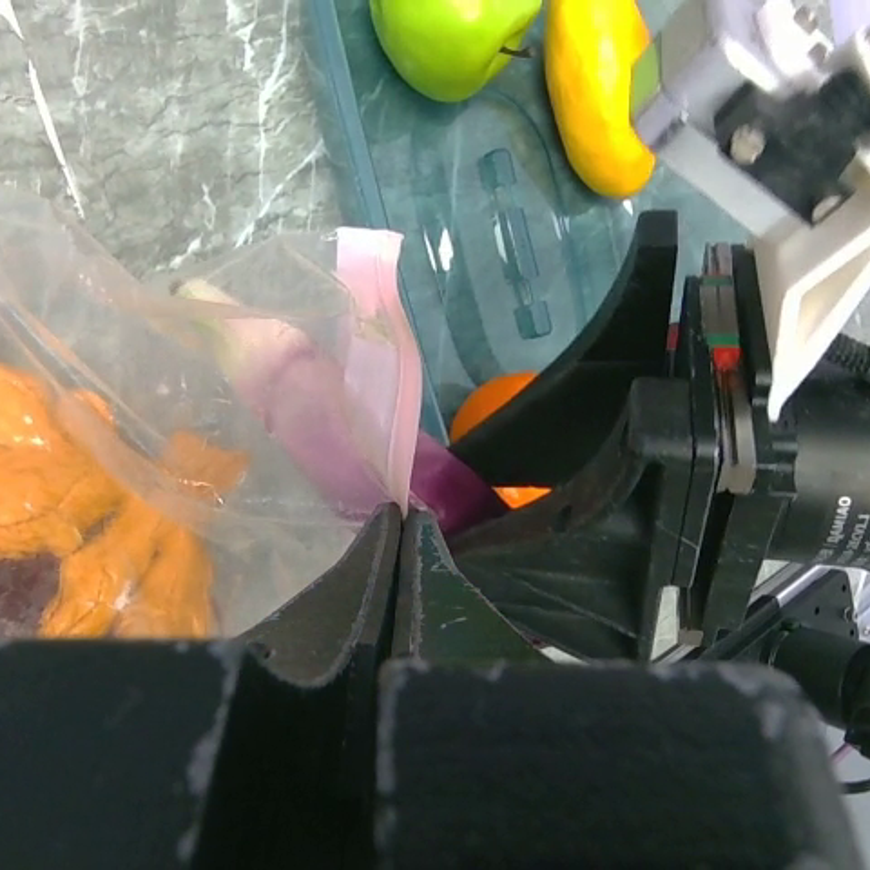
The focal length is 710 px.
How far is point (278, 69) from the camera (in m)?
0.331
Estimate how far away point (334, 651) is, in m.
0.076
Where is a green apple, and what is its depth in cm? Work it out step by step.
Position in the image: (448, 46)
Opposite edges: (385, 51), (522, 51)
Size in pixels = 522 - 385 = 137 px
Actual size ~ 6.4 cm
Distance from the camera = focal length * actual size / size in pixels = 710 * 6.4 / 137 = 33.2 cm
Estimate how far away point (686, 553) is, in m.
0.161
